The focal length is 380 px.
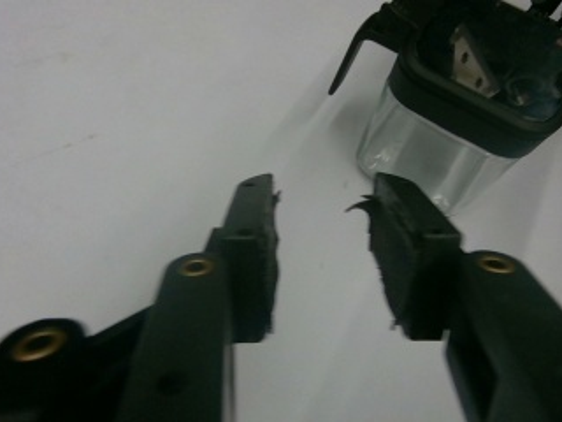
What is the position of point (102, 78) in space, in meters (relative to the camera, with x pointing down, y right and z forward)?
(-0.086, -0.116, 0.250)

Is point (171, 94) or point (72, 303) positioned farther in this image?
point (171, 94)

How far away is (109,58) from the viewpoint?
25.8 centimetres

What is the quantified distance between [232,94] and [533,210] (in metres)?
0.21

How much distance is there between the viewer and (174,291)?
69 mm

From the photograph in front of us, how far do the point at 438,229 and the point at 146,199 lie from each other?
0.17 m

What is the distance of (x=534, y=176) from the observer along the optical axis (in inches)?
9.68

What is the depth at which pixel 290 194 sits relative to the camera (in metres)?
0.22

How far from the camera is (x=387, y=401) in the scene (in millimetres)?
177

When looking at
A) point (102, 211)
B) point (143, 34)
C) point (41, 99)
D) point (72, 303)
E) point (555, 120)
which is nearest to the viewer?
point (555, 120)

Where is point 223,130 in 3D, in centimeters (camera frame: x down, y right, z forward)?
(-5.0, -3.6, 24.0)

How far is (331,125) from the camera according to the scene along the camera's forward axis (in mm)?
249

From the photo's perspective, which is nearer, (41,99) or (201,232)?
(201,232)

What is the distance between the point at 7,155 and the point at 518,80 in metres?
0.26

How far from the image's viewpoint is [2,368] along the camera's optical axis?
0.183 ft

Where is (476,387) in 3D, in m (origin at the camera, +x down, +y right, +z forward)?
(0.031, 0.034, 0.065)

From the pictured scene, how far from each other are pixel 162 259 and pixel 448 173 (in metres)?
0.16

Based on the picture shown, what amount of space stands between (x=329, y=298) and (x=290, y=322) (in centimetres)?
2.4

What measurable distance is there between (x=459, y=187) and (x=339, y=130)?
3.23 inches

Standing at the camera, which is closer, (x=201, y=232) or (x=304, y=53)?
(x=201, y=232)

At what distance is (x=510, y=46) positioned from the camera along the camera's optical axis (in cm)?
16.5

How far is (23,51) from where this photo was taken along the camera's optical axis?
0.26m

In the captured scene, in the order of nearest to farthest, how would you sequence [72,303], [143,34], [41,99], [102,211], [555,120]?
[555,120], [72,303], [102,211], [41,99], [143,34]
